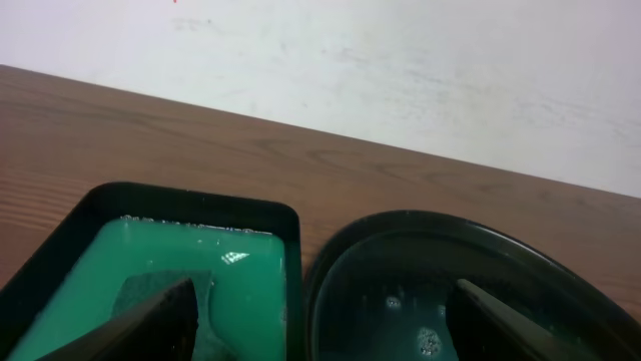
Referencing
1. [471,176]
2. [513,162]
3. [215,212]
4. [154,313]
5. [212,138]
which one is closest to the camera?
[154,313]

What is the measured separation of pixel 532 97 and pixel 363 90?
0.311 m

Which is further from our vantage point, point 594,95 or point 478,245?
point 594,95

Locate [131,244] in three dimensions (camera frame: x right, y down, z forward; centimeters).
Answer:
(-17.1, 5.6, 28.9)

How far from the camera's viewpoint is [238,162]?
0.452 metres

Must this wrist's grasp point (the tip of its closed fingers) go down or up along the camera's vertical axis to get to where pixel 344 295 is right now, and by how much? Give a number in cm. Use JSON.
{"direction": "down", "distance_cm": 7.1}

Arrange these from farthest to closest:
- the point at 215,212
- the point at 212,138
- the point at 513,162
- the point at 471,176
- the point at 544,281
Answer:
the point at 513,162 → the point at 471,176 → the point at 212,138 → the point at 544,281 → the point at 215,212

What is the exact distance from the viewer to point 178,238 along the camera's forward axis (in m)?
0.307

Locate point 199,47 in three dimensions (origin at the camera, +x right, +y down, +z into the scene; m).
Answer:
(-0.198, -0.215, 0.522)

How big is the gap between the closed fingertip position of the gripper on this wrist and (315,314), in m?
0.197

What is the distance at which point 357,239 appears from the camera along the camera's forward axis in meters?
0.356

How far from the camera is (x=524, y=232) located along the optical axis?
18.93 inches

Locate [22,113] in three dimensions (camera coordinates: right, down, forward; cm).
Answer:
(-39.7, -8.9, 42.6)

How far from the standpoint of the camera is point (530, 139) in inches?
24.90

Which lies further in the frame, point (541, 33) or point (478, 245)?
point (541, 33)

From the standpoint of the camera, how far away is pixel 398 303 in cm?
30.9

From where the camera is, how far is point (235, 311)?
257 mm

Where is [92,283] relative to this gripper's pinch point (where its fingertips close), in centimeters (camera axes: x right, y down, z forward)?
(-17.8, 4.6, 15.5)

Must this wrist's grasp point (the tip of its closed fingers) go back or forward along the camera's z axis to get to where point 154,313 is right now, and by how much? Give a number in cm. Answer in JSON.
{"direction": "back", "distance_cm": 2.2}

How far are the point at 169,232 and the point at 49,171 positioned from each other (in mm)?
164

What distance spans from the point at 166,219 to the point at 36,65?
0.440 meters

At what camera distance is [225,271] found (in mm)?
290

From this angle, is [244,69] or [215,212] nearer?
[215,212]

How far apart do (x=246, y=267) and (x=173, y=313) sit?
0.224 metres

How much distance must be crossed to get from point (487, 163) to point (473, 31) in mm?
263

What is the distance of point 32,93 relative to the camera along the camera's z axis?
0.474 meters

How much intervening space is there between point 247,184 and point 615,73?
661mm
